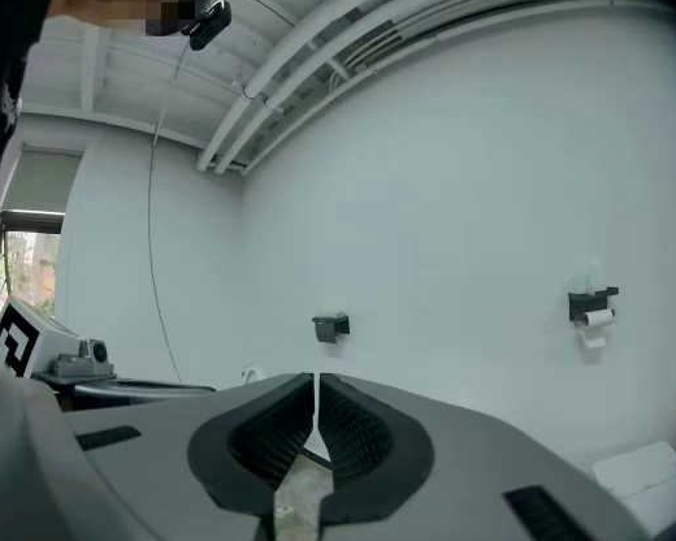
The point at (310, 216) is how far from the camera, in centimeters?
Estimated at 122.3 cm.
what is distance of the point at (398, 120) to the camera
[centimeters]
Estimated at 88.4 cm.
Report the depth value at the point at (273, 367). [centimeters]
Estimated at 139.4 cm.
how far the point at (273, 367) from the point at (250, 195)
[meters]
My estimate is 1.597 m.
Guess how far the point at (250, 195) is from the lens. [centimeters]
Maybe 176.2 cm.
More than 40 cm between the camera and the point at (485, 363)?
yep
